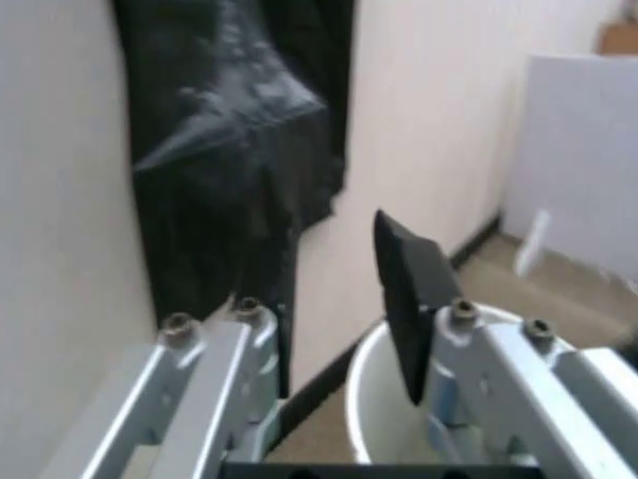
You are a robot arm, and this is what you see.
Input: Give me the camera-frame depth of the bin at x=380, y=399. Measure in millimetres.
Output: 406 mm
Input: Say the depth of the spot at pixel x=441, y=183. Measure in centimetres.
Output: 82.1 cm
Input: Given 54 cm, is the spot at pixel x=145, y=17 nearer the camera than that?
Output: yes
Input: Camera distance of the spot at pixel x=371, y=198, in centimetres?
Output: 64.8 cm
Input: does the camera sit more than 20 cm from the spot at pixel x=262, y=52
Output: yes
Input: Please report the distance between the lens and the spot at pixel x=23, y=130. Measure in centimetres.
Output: 28.6 cm
